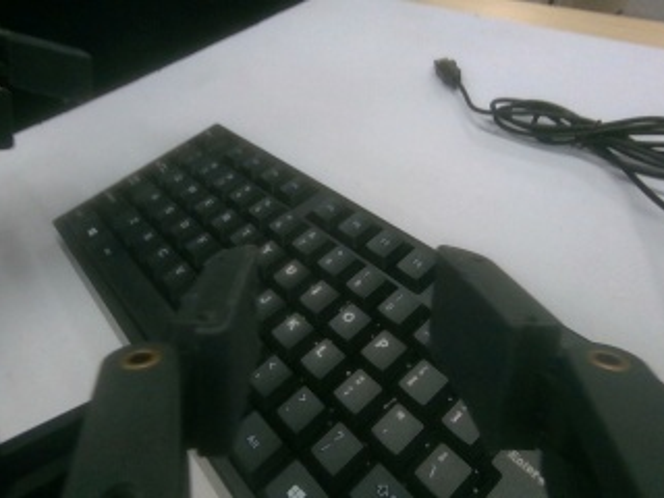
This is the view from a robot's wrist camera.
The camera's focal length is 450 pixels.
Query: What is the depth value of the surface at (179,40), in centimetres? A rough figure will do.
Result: 49
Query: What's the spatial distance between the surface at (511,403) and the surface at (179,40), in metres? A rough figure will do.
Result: 0.53
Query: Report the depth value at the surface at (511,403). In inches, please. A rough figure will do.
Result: 3
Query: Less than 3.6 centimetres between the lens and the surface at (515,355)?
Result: No
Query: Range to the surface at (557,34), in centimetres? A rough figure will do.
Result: 39
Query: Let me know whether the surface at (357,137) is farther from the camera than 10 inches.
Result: Yes
